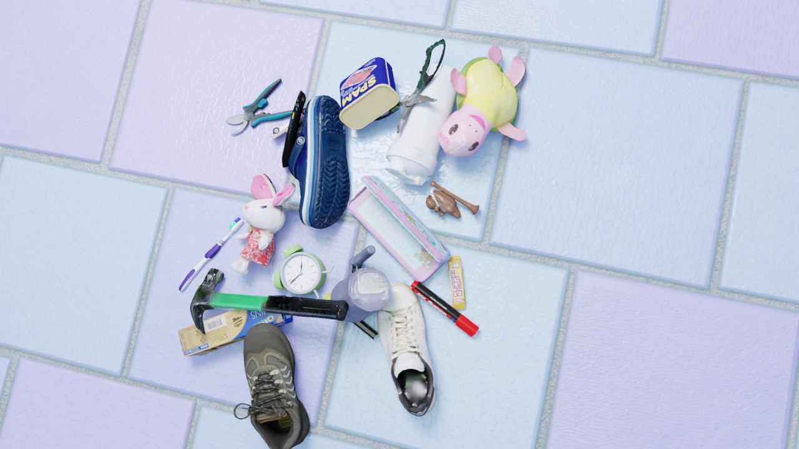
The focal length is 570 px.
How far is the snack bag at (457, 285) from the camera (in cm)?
105.7
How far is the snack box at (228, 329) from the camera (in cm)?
108.2
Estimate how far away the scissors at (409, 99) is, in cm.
107.1
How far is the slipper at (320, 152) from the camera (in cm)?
108.3
